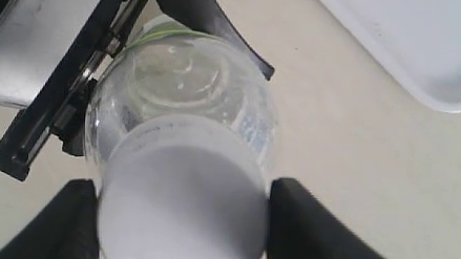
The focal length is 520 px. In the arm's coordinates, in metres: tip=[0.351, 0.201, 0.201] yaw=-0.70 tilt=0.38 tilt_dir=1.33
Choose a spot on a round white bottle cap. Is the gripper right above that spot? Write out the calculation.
Round white bottle cap: pixel (182, 225)
Where the gripper would land: (184, 217)
Gap right in the picture ~ 0.001 m
Gap up in the picture ~ 0.001 m
Picture right, in the arm's axes = (cos(yaw), sin(yaw)) = (cos(-0.70), sin(-0.70)) = (0.765, -0.644)
Picture up, in the arm's axes = (-sin(yaw), cos(yaw)) = (0.644, 0.765)
Move = gap right * picture right + gap up * picture up = 0.001 * (0.765, -0.644) + 0.001 * (0.644, 0.765) = (0.001, 0.000) m
Goal = tip + move = (0.351, 0.201) + (0.001, 0.000) = (0.352, 0.201) m
Length of the move = sqrt(0.001**2 + 0.000**2) = 0.001 m
Lined up (within 0.02 m)? 0.001 < 0.02, so yes
